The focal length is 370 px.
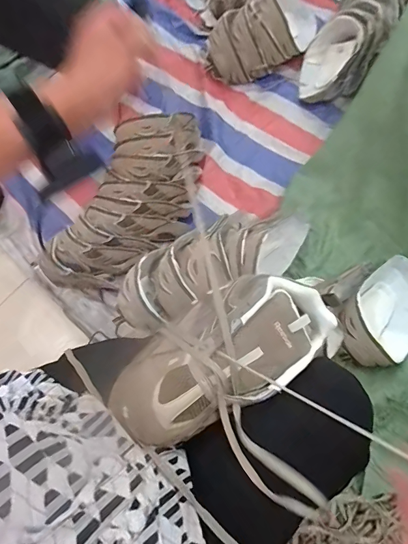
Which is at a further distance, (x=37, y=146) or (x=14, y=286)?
(x=14, y=286)

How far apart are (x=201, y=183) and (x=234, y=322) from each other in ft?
1.961

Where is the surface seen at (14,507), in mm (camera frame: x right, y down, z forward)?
(-109, 135, 216)

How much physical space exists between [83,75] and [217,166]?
0.604 meters

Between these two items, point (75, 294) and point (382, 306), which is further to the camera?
point (75, 294)

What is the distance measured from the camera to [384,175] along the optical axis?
2.659 feet

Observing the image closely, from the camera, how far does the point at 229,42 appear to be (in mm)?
981

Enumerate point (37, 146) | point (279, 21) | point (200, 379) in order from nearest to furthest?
point (37, 146)
point (200, 379)
point (279, 21)

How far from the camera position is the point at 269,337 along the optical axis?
1.265ft

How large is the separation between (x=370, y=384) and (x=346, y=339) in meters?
0.098

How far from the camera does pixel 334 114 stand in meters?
1.019

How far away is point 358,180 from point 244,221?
0.274 meters

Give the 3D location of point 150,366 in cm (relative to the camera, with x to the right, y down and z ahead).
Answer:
(-5.7, 10.1, 39.8)

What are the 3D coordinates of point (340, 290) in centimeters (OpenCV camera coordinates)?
(30.2, 4.0, 81.5)

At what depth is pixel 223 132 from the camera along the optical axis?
1.005 m

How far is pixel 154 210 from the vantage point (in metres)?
0.813

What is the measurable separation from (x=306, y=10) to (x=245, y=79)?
0.968 feet

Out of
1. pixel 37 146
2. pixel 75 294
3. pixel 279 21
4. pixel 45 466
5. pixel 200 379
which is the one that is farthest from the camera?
pixel 279 21

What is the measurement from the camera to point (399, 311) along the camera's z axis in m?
0.775

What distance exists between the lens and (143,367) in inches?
15.77

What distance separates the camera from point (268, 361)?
1.272ft

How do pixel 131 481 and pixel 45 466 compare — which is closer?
pixel 45 466

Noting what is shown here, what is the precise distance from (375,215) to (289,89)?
474 mm
